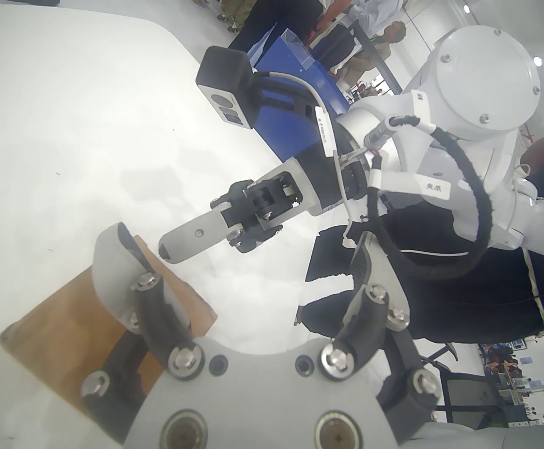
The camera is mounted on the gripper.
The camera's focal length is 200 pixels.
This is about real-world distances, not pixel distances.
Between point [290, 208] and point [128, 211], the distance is 18.2 centimetres.
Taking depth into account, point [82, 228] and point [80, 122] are 13.5 centimetres apart.
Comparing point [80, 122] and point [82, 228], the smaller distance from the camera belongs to point [82, 228].
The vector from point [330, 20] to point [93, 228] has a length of 201.3 centimetres.
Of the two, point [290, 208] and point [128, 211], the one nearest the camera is point [290, 208].
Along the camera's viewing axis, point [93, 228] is 19.0 centimetres out.
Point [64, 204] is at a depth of 18.1 centimetres.
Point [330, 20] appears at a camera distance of 138.1 centimetres.
